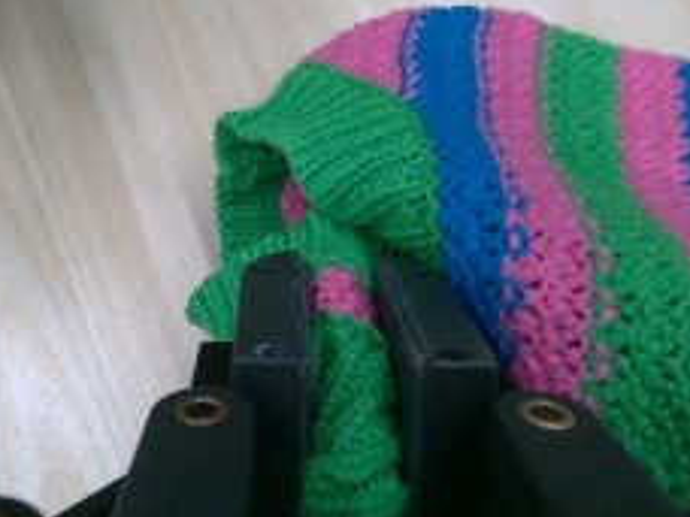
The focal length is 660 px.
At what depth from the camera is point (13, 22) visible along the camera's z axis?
0.605 ft

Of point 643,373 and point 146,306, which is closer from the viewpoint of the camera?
point 643,373

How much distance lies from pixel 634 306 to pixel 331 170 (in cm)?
4.3

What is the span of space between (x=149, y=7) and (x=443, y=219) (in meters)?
0.138

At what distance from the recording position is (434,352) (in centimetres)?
7.5

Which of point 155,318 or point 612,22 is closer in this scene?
point 155,318

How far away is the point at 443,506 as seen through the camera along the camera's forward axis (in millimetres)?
78

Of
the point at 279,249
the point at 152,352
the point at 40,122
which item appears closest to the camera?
the point at 279,249

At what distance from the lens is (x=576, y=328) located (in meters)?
0.082

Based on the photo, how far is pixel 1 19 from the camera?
0.606 ft

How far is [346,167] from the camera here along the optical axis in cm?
9.6

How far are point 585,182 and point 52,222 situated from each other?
12.7 cm

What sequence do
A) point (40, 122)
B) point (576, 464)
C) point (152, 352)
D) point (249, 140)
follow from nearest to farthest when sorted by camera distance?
point (576, 464)
point (249, 140)
point (152, 352)
point (40, 122)

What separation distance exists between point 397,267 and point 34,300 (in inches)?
4.15

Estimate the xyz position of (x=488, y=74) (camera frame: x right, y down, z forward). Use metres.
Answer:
(0.025, -0.033, 0.121)

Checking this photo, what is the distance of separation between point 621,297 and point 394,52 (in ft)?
0.212

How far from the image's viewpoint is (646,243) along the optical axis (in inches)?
3.54

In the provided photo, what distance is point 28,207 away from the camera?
0.164m

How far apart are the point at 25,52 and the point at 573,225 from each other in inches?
6.38

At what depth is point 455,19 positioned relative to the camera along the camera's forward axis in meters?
0.134

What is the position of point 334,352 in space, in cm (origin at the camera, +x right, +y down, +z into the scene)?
(-0.2, 1.2, 8.5)

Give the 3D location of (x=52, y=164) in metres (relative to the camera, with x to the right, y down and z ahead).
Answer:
(-0.078, -0.025, 0.168)

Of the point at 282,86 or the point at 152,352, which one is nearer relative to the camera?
the point at 282,86
